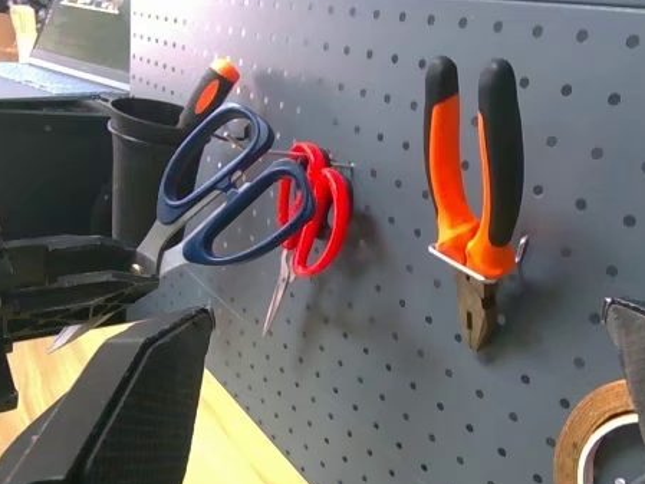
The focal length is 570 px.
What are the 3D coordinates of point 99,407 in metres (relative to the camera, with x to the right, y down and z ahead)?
(-0.027, 0.020, 0.069)

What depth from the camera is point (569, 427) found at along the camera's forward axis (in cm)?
25.0

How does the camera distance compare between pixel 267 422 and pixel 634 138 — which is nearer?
pixel 634 138

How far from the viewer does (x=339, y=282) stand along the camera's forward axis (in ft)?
1.344

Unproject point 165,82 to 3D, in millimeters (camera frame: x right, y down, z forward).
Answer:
(-172, -175, 643)

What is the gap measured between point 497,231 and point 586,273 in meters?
0.049

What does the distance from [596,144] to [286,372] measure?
338 mm

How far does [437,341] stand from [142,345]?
28.0 cm

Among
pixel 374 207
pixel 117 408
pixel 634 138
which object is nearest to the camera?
pixel 117 408

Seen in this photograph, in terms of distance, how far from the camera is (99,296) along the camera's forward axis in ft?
0.988

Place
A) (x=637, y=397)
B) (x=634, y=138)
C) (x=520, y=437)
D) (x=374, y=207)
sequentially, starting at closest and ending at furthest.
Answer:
(x=637, y=397), (x=634, y=138), (x=520, y=437), (x=374, y=207)

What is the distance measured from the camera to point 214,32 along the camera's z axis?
0.532 meters

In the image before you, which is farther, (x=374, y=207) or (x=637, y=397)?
(x=374, y=207)

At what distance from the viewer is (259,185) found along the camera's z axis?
32.1cm

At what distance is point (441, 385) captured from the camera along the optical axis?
0.343 m

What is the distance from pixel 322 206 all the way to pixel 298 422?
219 millimetres

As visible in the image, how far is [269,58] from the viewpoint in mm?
457

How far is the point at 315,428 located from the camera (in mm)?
471

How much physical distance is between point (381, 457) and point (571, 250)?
0.752 ft

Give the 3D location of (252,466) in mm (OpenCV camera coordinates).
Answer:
(-57, 183, 455)

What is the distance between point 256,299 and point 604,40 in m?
0.368

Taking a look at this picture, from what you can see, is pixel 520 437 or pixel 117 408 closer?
pixel 117 408

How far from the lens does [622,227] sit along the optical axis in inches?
9.24
